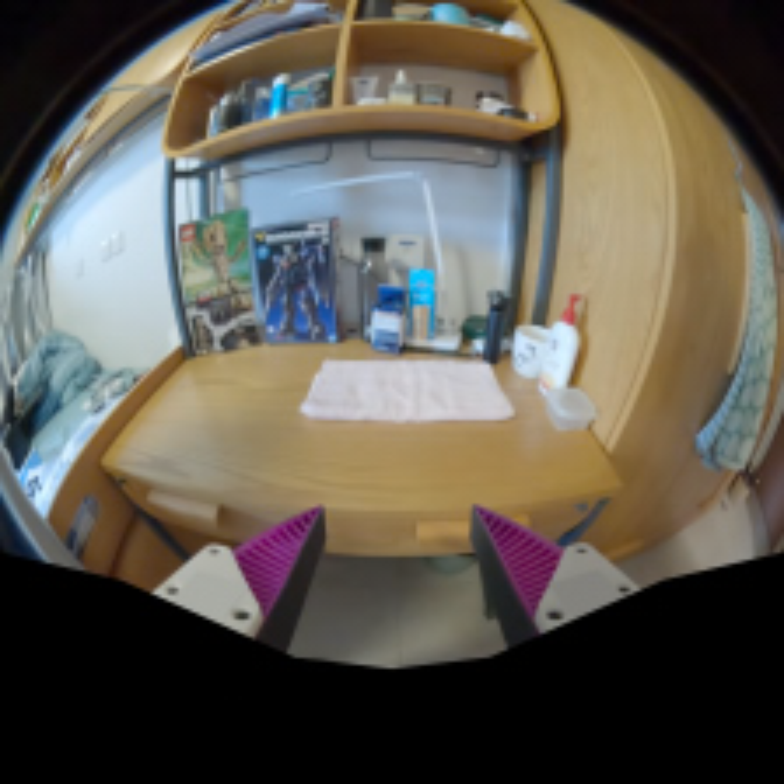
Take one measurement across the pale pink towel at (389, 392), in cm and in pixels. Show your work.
Physical span: about 36.1 cm
Endpoints: (309, 392), (502, 392)
Apparent span = 502 - 309 = 193 px
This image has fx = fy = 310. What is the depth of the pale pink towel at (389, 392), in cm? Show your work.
Distance from the camera = focal length * physical span / apparent span = 310 * 36.1 / 193 = 58.0 cm
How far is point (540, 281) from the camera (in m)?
0.594
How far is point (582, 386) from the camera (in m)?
0.500
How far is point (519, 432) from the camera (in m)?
0.466
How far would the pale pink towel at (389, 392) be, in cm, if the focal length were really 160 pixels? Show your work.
Distance from the camera = focal length * physical span / apparent span = 160 * 36.1 / 193 = 29.9 cm
